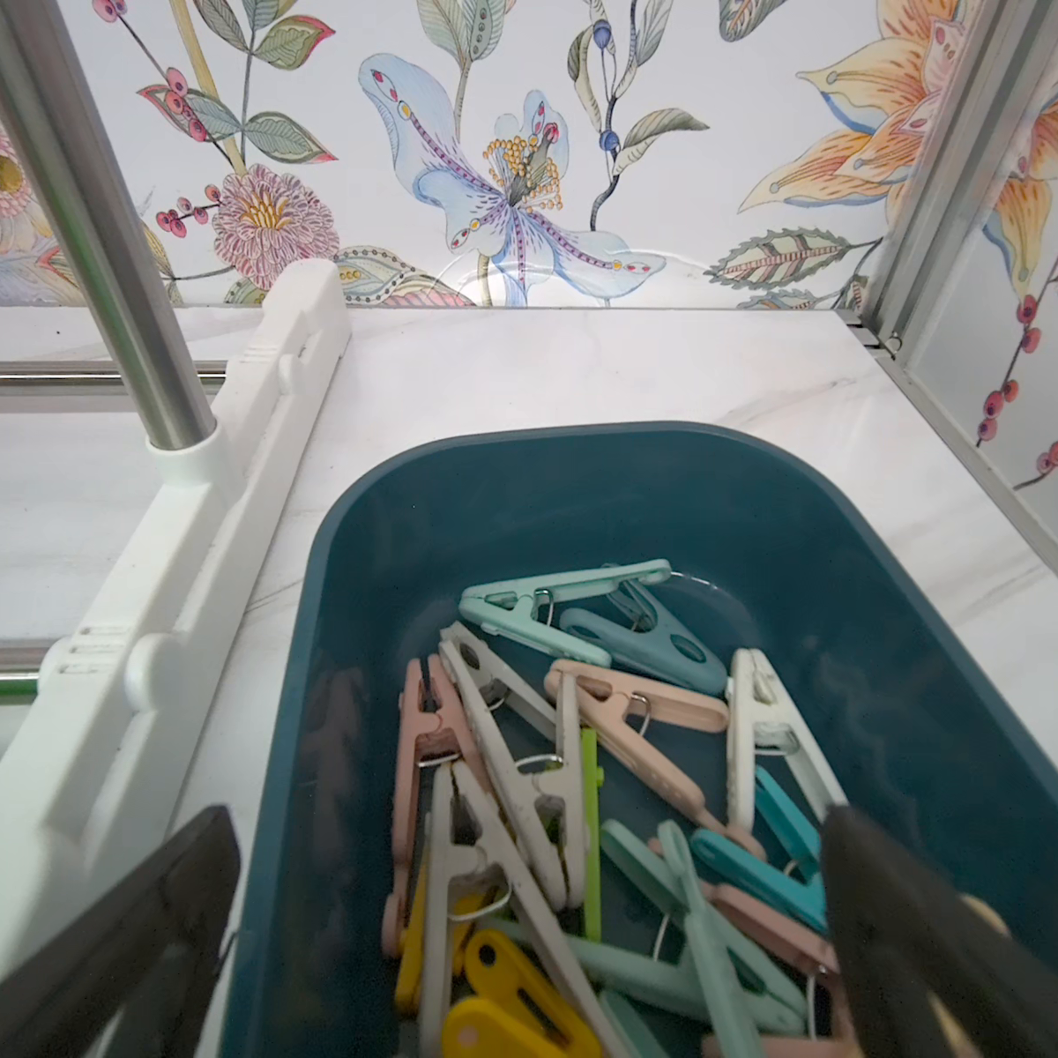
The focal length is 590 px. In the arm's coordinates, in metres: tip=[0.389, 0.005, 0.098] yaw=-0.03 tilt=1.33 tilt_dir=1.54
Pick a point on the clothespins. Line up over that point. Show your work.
Clothespins: pixel (570, 810)
Spot straight below the gripper: (524, 961)
Offset right in the image ≈ 0.011 m
Offset up in the image ≈ 0.029 m
Image right, in the arm's axes = (cos(yaw), sin(yaw)) = (cos(-0.03), sin(-0.03)) = (1.000, -0.030)
Image up, in the arm's axes = (-sin(yaw), cos(yaw)) = (0.030, 1.000)
Move = offset right × image right + offset up × image up = 0.011 × (1.000, -0.030) + 0.029 × (0.030, 1.000) = (0.012, 0.029) m
Goal = tip + move = (0.389, 0.005) + (0.012, 0.029) = (0.401, 0.034) m
Distance to move = √(0.012² + 0.029²) = 0.031 m
Already lined up (within 0.02 m)? 0.031 ≥ 0.02, so no
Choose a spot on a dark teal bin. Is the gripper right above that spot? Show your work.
Dark teal bin: pixel (889, 569)
Spot straight below the gripper: (524, 961)
Offset right in the image ≈ 0.102 m
Offset up in the image ≈ 0.078 m
Image right, in the arm's axes = (cos(yaw), sin(yaw)) = (cos(-0.03), sin(-0.03)) = (1.000, -0.030)
Image up, in the arm's axes = (-sin(yaw), cos(yaw)) = (0.030, 1.000)
Move = offset right × image right + offset up × image up = 0.102 × (1.000, -0.030) + 0.078 × (0.030, 1.000) = (0.104, 0.075) m
Goal = tip + move = (0.389, 0.005) + (0.104, 0.075) = (0.493, 0.080) m
Distance to move = √(0.104² + 0.075²) = 0.128 m
Lined up (within 0.02 m)? 0.128 ≥ 0.02, so no
